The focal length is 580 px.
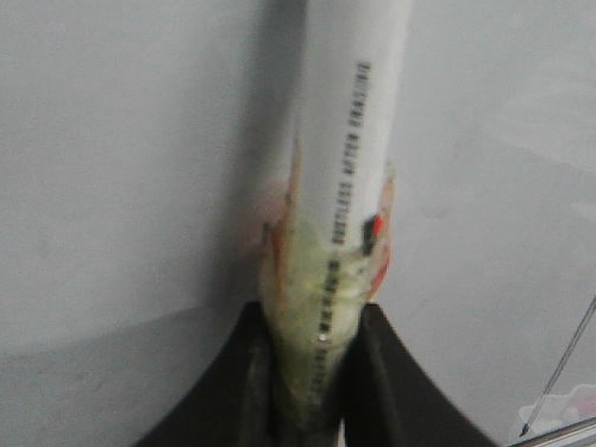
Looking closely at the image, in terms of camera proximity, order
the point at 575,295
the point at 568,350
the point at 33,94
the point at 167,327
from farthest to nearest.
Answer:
the point at 568,350 > the point at 575,295 > the point at 167,327 > the point at 33,94

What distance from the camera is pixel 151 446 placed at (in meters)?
0.070

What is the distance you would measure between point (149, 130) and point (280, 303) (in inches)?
1.40

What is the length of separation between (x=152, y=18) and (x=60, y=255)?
0.045 m

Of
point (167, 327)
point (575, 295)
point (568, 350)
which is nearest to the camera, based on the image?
point (167, 327)

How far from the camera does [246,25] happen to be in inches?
3.48

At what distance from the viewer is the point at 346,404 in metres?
0.106

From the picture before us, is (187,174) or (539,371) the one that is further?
(539,371)

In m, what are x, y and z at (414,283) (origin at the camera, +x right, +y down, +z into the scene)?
(0.031, 0.016, 0.154)

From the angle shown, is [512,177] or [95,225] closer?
[95,225]

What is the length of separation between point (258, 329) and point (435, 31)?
6.2cm

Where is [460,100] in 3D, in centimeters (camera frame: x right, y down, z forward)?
(3.3, -2.5, 11.8)

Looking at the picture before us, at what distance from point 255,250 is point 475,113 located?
2.14 inches

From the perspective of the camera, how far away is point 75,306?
113 millimetres

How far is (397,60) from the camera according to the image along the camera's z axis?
8.3 centimetres

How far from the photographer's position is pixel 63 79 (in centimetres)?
8.4

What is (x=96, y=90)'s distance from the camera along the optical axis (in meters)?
0.087

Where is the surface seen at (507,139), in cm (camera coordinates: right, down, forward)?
(4.8, -1.9, 13.2)

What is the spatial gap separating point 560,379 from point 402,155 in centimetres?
16.7

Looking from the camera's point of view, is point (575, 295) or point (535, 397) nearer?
point (575, 295)

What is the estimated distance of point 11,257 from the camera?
3.94 inches

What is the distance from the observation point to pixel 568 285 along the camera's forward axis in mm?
192

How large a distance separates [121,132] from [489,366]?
0.161 meters
